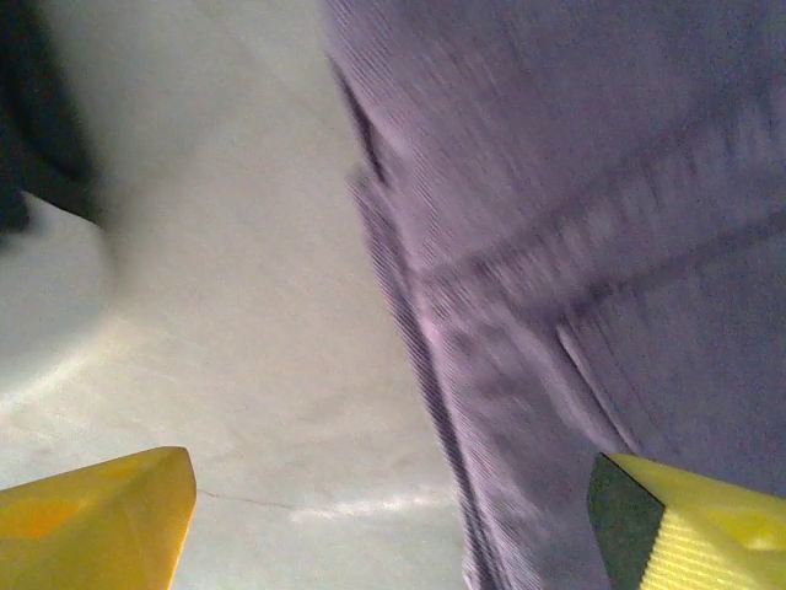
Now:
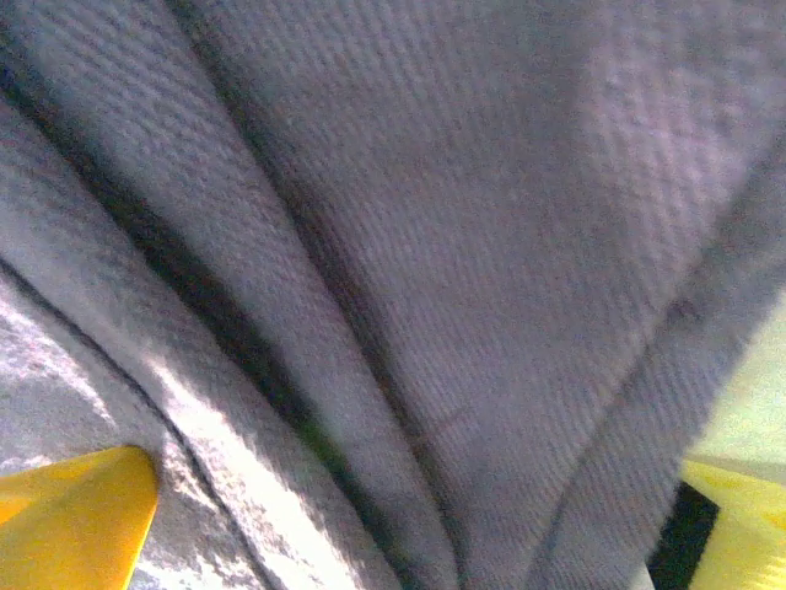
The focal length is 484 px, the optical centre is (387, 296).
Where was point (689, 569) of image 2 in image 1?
on the gripper
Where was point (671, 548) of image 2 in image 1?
on the gripper
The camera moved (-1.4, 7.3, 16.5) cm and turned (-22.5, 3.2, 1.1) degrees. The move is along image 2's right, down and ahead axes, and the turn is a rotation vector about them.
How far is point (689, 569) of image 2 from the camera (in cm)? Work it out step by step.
Match in image 1: it moves with the camera, so can't triangulate
Depth by eye ≈ 7.6 cm
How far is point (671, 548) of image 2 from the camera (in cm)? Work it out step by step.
Match in image 1: it moves with the camera, so can't triangulate
Depth by eye ≈ 8.1 cm
